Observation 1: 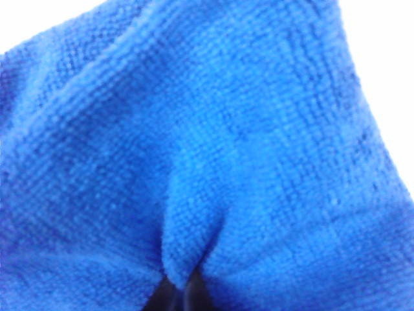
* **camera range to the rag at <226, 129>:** 8.1 centimetres
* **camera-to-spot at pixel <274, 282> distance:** 8.6 centimetres
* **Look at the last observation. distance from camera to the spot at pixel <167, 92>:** 8.0 centimetres
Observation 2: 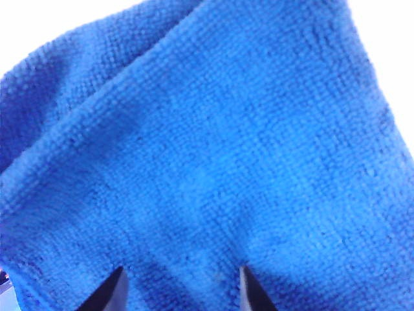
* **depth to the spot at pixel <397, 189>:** 9.5 centimetres
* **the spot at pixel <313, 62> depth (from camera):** 9.1 centimetres
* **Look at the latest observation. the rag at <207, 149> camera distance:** 10.2 centimetres
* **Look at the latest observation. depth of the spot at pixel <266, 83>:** 9.5 centimetres
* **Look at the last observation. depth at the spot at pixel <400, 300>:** 9.6 centimetres
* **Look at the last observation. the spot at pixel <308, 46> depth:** 9.0 centimetres
